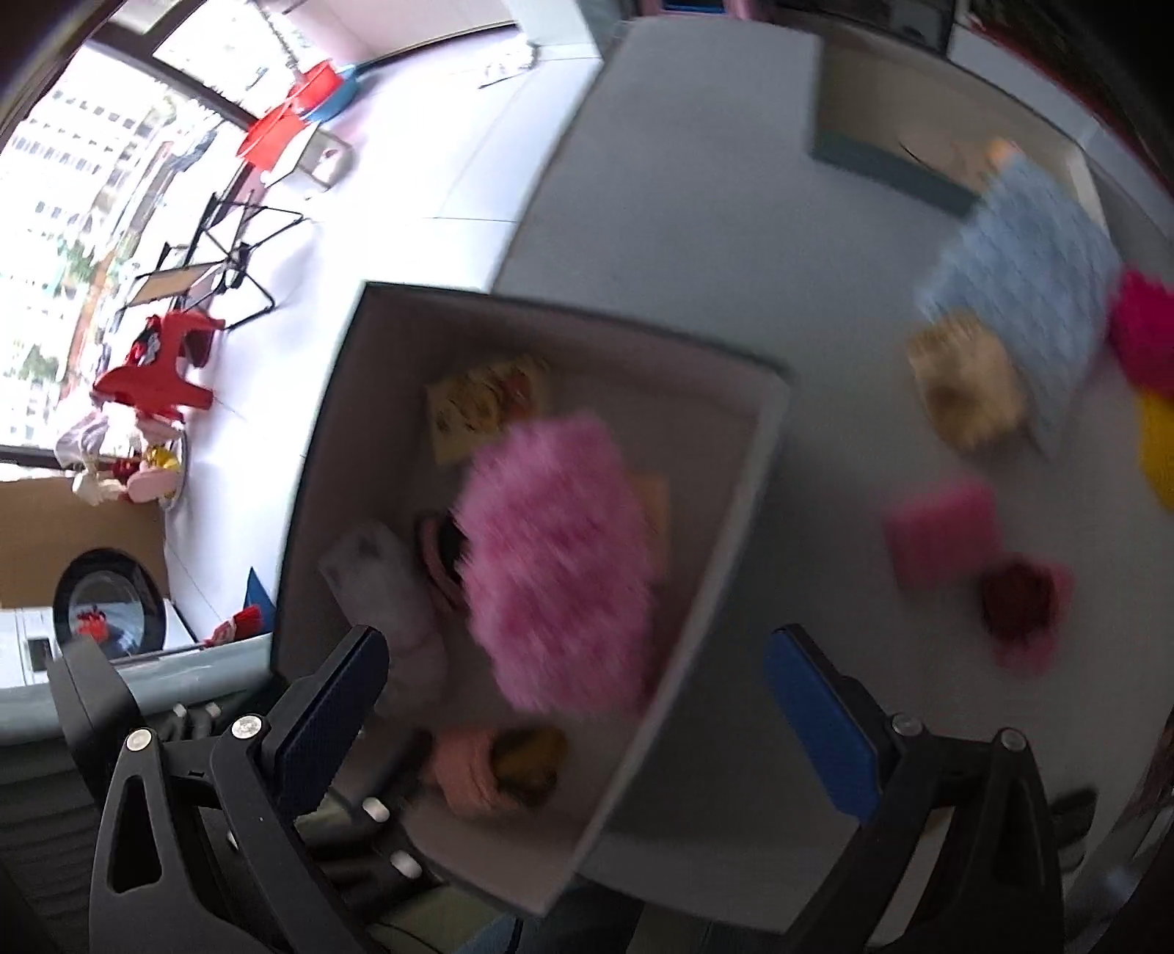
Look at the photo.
* **width (the fluffy pink cushion):** 3.2in
* **3D distance between the peach knit sock at (478, 764) and the grey table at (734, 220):** 13.9in
* **the peach knit sock or the fluffy pink cushion in front:** the fluffy pink cushion
* **greater camera distance (the pink sponge, the yellow tissue pack):** the yellow tissue pack
